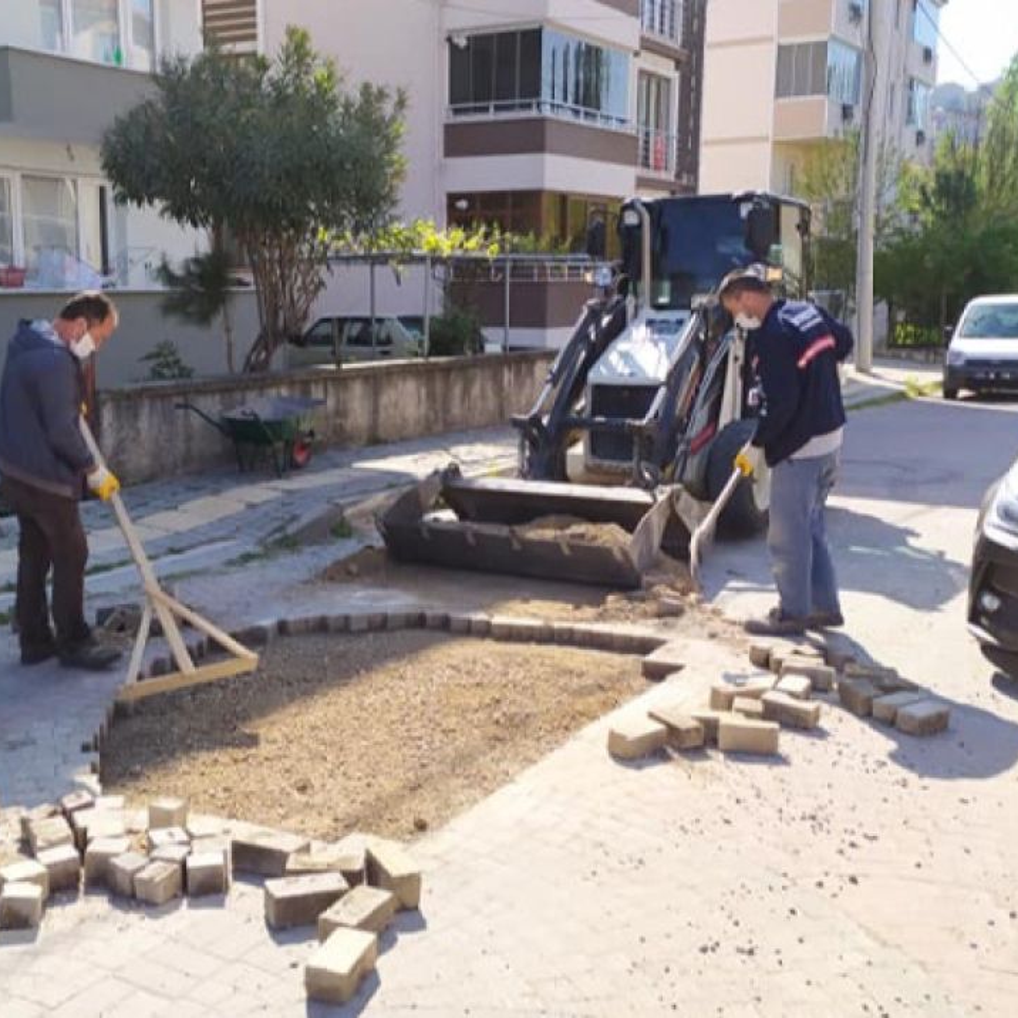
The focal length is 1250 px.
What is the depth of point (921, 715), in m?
5.520
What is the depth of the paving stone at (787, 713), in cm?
557.0
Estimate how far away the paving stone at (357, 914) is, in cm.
377.3
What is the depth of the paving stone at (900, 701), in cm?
562.9
